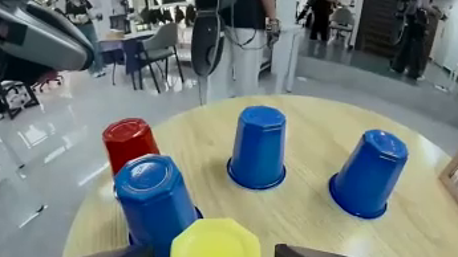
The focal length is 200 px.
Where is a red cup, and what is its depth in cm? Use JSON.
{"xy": [129, 139], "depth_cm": 18.5}
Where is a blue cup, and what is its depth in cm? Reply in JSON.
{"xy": [361, 187], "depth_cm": 17.7}
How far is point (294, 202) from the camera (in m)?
0.21
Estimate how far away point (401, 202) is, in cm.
19.6
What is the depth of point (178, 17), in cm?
262.2
